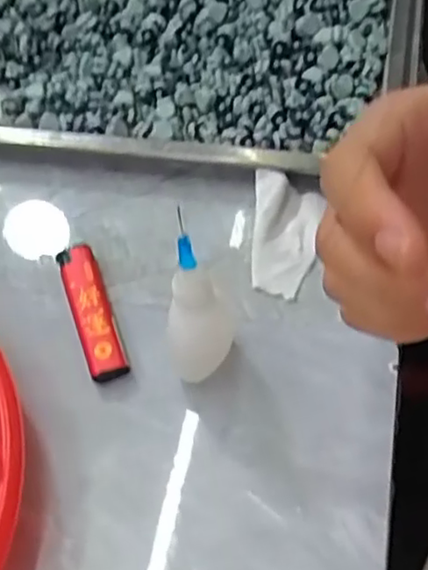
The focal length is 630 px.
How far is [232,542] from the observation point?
243mm

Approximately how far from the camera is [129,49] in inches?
16.29

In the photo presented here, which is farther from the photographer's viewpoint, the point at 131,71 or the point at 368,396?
the point at 131,71

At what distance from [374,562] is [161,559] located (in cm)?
8.4

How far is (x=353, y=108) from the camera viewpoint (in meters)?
0.367

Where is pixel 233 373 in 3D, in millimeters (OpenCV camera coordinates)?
(9, 42, 292)

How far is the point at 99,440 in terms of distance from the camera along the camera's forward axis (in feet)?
0.906

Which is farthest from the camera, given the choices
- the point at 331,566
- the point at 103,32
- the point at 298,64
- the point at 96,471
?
the point at 103,32

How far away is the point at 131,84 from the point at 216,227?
114mm

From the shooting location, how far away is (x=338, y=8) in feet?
1.414

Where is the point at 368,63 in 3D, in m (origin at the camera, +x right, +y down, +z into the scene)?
(0.089, -0.126, 0.383)

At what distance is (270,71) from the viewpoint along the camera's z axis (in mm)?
390

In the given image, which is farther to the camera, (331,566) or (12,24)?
(12,24)

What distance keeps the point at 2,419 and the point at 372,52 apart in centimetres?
29.6

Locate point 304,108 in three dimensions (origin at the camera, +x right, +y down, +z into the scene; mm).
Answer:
(51, -99, 374)

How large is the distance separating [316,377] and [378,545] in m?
0.079

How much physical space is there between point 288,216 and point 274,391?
100 millimetres

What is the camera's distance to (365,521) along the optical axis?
24.7 centimetres

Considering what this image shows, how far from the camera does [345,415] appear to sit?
0.274 m

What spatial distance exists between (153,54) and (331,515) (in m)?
0.301

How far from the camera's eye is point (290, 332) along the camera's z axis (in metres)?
0.302

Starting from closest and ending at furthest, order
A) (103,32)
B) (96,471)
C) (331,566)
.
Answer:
(331,566)
(96,471)
(103,32)
